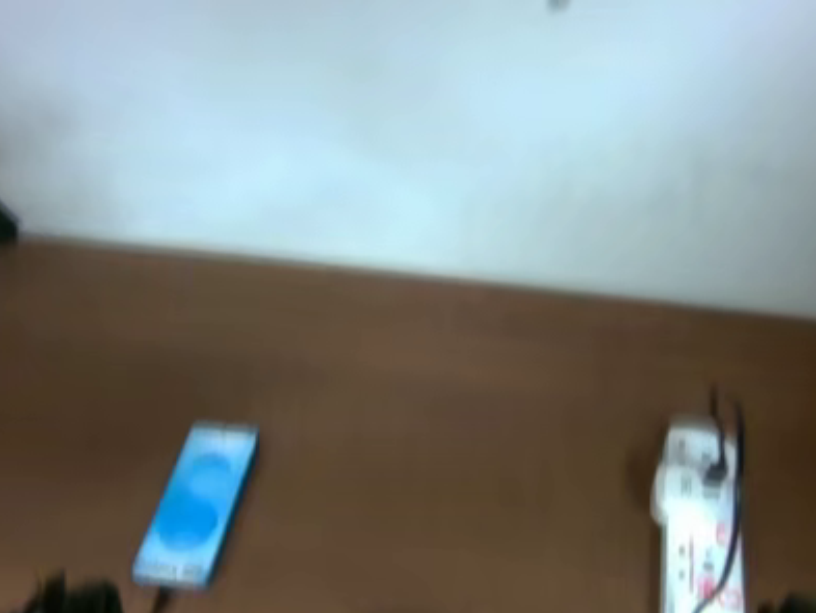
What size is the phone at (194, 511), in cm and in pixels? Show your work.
Actual span ≈ 16.1 cm
Edge pixels: (167, 584), (227, 425)
Span in pixels = sqrt((227 - 167)^2 + (584 - 425)^2) = 170 px
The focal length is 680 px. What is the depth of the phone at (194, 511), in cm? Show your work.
Depth = focal length * actual span / span in pixels = 680 * 16.1 / 170 = 64.4 cm
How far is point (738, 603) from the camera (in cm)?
54.9
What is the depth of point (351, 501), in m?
0.64
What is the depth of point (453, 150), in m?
0.68
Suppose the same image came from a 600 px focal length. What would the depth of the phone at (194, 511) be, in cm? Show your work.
Depth = focal length * actual span / span in pixels = 600 * 16.1 / 170 = 56.8 cm
